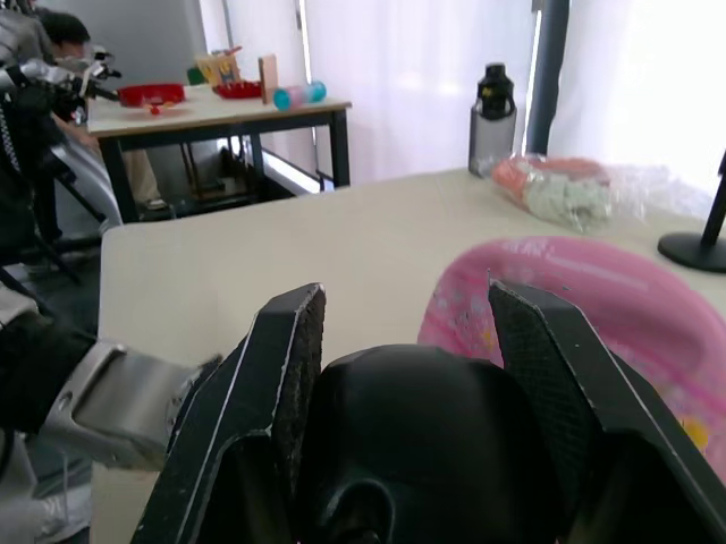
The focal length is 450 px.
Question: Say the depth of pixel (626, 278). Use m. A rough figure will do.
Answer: Roughly 0.24 meters.

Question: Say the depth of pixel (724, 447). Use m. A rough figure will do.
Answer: Roughly 0.19 meters.

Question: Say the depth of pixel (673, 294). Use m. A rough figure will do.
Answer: Roughly 0.22 meters.

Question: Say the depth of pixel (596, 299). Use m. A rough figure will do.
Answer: Roughly 0.24 meters.

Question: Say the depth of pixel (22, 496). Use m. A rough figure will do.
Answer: Roughly 0.96 meters.

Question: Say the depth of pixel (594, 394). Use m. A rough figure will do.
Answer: Roughly 0.06 meters.

